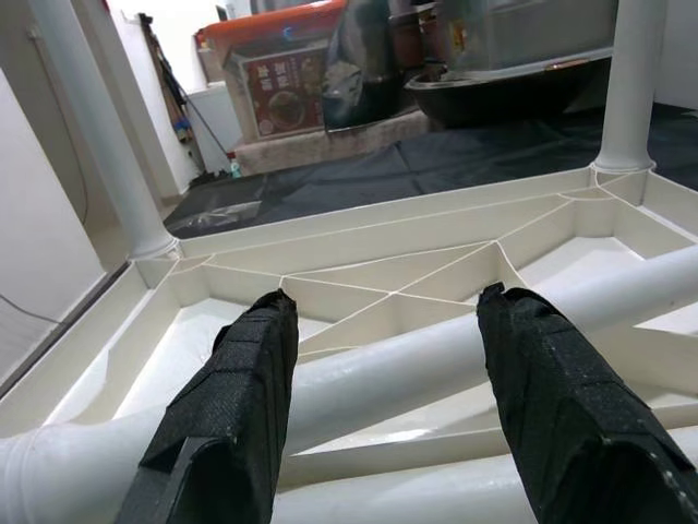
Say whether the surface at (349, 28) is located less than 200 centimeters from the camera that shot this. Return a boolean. True
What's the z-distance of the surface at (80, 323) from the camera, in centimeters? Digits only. 33.4
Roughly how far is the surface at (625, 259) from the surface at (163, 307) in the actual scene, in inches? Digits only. 14.3
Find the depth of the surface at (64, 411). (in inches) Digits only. 11.2
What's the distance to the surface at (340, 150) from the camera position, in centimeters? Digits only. 108.8
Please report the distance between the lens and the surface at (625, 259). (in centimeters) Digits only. 33.1
